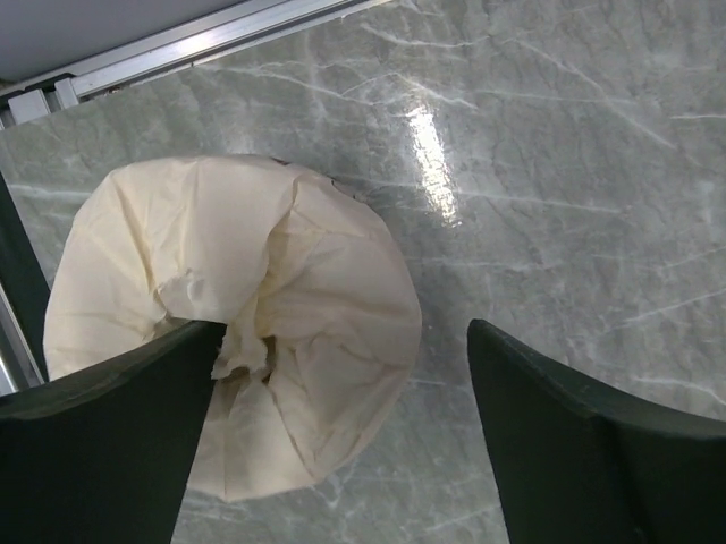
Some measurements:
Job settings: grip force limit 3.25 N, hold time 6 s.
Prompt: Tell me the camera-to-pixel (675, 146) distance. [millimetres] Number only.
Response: 223

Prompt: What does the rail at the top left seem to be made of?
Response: Metal, possibly aluminium.

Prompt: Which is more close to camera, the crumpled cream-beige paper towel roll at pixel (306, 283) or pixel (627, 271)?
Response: crumpled cream-beige paper towel roll at pixel (306, 283)

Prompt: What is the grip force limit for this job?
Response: 3.25 N

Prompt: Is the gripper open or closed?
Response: It is open.

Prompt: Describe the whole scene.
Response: A round, cream-coloured crumpled bundle with a tucked-in centre sits on a grey surface with pale marble-like veins. Two dark gripper fingers reach in from the bottom, the left one overlapping the bundle. A metal rail runs along the top left, and a bright reflection shines on the surface.

